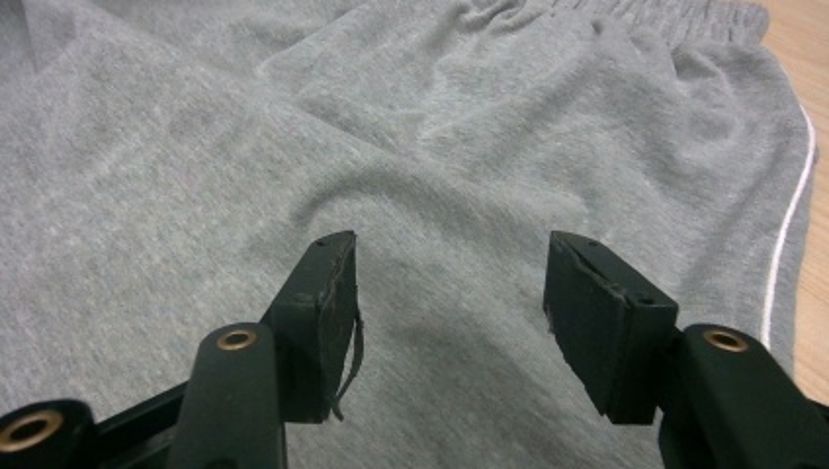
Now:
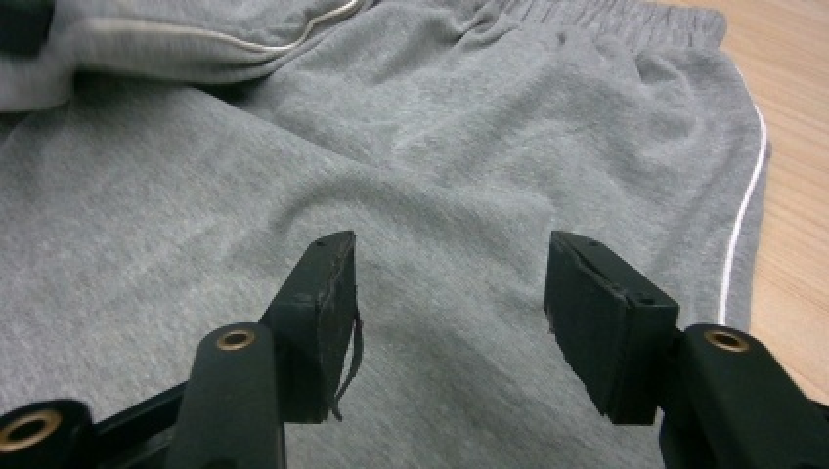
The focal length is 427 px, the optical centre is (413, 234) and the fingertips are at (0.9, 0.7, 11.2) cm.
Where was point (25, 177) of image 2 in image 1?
[26, 154]
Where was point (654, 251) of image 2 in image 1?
[691, 258]
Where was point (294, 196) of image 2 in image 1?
[317, 187]
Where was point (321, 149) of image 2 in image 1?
[347, 137]
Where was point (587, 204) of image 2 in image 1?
[622, 206]
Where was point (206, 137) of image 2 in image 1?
[222, 119]
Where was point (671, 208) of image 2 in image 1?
[710, 213]
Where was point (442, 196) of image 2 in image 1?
[474, 193]
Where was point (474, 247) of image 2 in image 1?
[504, 247]
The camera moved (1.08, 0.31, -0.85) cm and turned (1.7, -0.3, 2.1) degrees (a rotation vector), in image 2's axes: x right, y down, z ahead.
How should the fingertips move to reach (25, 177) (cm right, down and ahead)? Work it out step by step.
Match in image 1: (26, 154)
Lens distortion: small
Corrected for the turn = (26, 154) rotated by (-1.7, 0.3, -2.1) degrees = (29, 181)
Shift in x = 29 - 25 = 4 px, too small to triangulate
Depth ≈ 17.5 cm
Right of the camera ≈ -16.1 cm
Down from the camera ≈ -2.4 cm
Offset = (right, down, depth) - fingertips = (-16.1, -2.4, 17.5) - (0.9, 0.7, 11.2) = (-17.0, -3.1, 6.3) cm
Between the fingers? no
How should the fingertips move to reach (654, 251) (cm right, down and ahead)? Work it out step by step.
Match in image 1: (691, 258)
Lens distortion: small
Corrected for the turn = (691, 258) rotated by (-1.7, 0.3, -2.1) degrees = (696, 261)
Shift in x = 696 - 654 = 42 px
Pixels from centre = 696 - 413 = 283 px
Depth = (focal length × move right - pixels from centre × move ahead) / shift = (427 × 1.08 - 283 × (-0.85)) / 42 = (461.16 - (-240.55)) / 42 = 701.71 / 42 = 16.7 cm
Right of the camera = (x - centre x) × depth / focal length = (654 - 413) × 16.7 / 427 = 9.4 cm
Down from the camera = (y - centre y) × depth / focal length = (251 - 234) × 16.7 / 427 = 0.7 cm
Offset = (right, down, depth) - fingertips = (9.4, 0.7, 16.7) - (0.9, 0.7, 11.2) = (8.5, 0.0, 5.5) cm
Between the fingers? no
